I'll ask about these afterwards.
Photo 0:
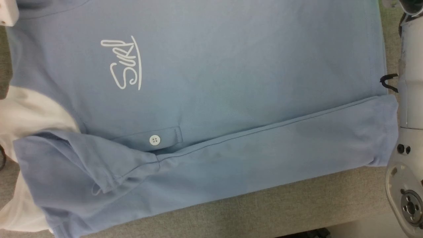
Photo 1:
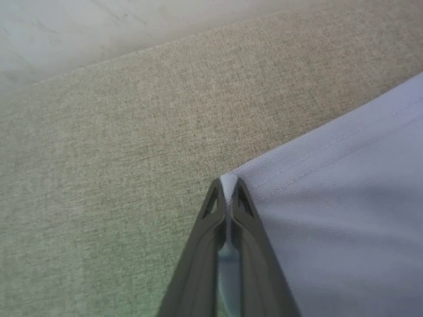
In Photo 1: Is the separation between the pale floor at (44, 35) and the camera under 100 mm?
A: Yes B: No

B

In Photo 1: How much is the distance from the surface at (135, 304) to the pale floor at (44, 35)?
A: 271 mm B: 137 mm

A

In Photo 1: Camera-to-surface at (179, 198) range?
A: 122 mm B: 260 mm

A

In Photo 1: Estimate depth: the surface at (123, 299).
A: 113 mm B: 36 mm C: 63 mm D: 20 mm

A

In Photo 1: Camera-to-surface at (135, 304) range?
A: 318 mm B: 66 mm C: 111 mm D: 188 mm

C

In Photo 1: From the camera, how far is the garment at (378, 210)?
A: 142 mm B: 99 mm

B

